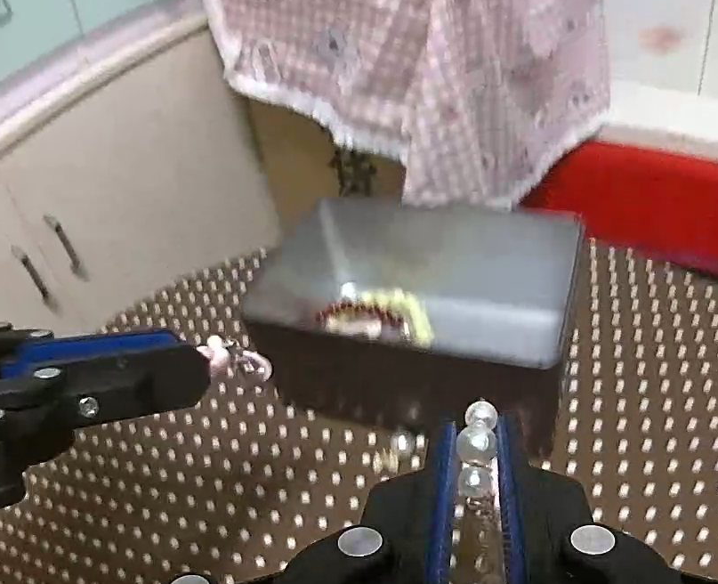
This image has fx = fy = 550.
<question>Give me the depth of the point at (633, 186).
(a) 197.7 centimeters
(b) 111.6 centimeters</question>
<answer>(b) 111.6 centimeters</answer>
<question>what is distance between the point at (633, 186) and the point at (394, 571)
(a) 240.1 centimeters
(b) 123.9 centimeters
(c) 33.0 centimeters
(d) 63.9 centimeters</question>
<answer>(b) 123.9 centimeters</answer>
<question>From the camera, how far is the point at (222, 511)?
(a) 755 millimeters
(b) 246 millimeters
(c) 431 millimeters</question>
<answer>(b) 246 millimeters</answer>
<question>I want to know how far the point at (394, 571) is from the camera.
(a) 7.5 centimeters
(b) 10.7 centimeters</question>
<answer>(a) 7.5 centimeters</answer>
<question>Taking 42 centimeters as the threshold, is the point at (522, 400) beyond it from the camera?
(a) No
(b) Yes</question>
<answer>(a) No</answer>
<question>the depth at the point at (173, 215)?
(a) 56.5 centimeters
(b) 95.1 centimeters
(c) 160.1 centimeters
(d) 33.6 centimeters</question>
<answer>(b) 95.1 centimeters</answer>
